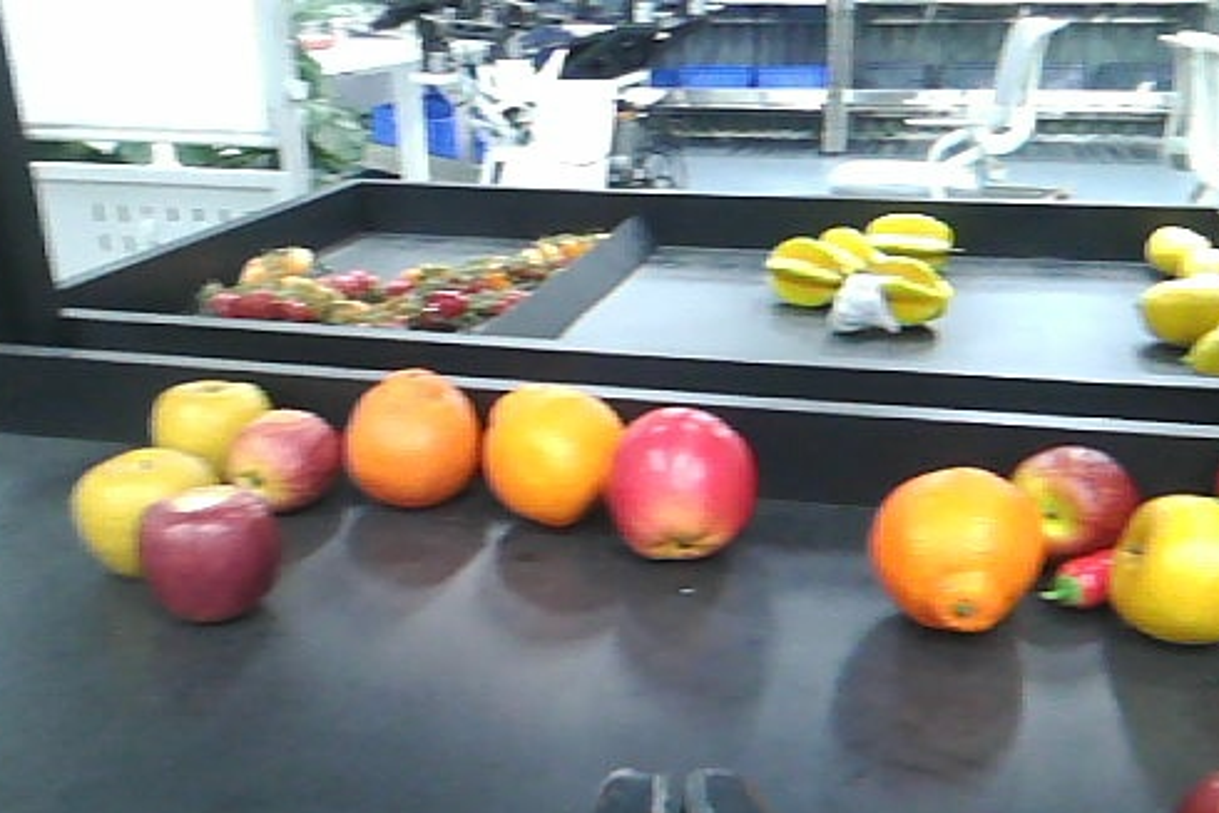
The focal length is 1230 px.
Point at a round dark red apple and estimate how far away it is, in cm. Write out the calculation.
Pixel: (212, 540)
Edge pixels: (210, 486), (210, 622)
Size in the image = 622 − 486 = 136 px
Real size ≈ 8.1 cm
Distance = focal length × real size ÷ size in the image = 1230 × 8.1 ÷ 136 = 73.3 cm
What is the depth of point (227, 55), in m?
1.64
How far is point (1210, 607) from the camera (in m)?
0.67
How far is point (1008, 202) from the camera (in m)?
1.58
